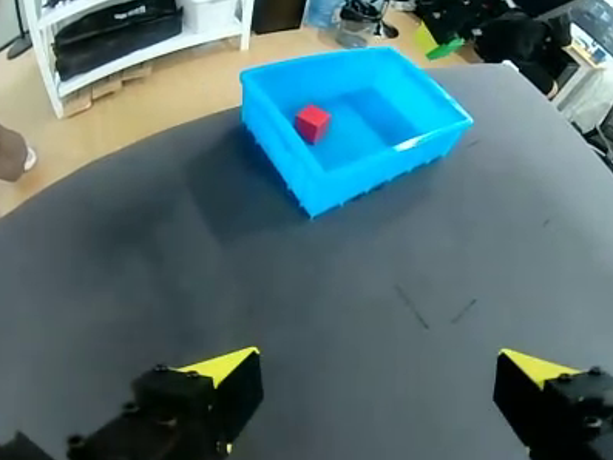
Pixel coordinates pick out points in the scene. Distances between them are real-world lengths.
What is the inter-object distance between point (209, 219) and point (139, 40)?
5.048 ft

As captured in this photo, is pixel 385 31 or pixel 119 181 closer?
pixel 119 181

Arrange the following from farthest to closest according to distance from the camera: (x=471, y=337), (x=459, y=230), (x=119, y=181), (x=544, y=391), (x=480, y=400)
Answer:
(x=459, y=230)
(x=119, y=181)
(x=471, y=337)
(x=480, y=400)
(x=544, y=391)

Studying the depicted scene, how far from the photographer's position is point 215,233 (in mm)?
299

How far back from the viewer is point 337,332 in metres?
0.267

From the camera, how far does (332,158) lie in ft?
1.174

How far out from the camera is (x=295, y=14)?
1.726 m

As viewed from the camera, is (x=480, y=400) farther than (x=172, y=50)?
No

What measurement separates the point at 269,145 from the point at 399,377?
0.840 feet

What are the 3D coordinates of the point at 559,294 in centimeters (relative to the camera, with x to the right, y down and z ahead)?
(31.4, 8.3, 31.2)

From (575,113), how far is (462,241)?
269.3cm

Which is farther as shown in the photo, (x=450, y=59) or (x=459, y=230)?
(x=450, y=59)

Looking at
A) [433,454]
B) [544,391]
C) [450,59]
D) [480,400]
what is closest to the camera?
[544,391]

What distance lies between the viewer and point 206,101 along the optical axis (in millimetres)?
1385

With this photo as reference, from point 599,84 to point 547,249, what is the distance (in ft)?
8.322

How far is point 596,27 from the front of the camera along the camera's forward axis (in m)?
1.315

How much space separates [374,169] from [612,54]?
267.3 cm

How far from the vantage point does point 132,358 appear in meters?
0.231

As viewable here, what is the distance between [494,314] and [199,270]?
0.971 ft

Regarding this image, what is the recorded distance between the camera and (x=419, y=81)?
373 mm

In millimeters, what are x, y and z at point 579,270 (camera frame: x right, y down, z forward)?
(381, 59, 337)

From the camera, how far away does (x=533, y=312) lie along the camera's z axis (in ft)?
0.973

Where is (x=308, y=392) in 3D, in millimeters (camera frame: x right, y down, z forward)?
(-4, 130, 240)
